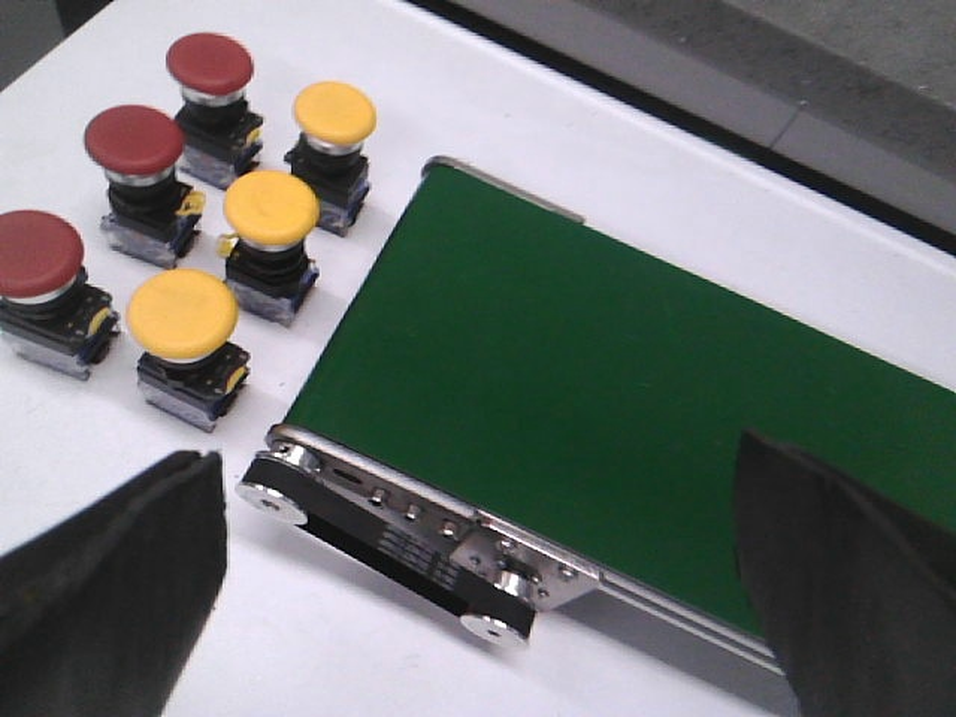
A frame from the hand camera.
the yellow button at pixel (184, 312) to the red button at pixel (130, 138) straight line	0.087m
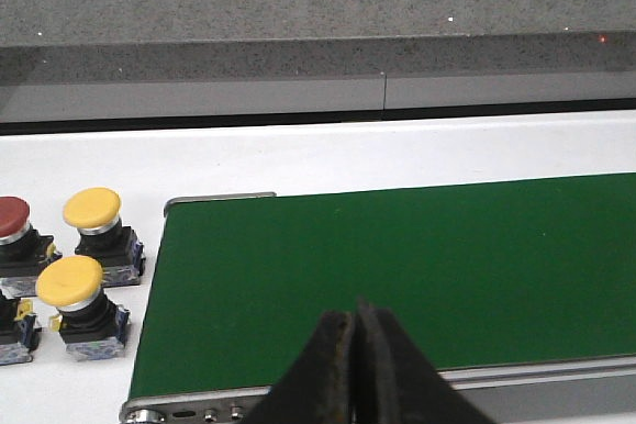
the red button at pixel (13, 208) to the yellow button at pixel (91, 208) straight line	0.053m
